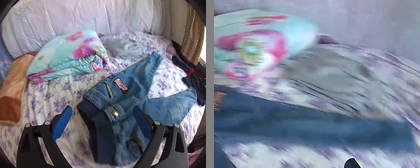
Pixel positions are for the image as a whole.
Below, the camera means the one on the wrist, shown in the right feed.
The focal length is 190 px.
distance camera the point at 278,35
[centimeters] 60.4 cm.
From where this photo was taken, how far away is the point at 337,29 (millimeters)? 782 mm.
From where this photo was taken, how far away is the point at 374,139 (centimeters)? 42.2 cm.
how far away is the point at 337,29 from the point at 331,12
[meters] 0.078 m.
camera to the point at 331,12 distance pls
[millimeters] 757 mm.
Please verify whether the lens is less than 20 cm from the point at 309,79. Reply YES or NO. NO.
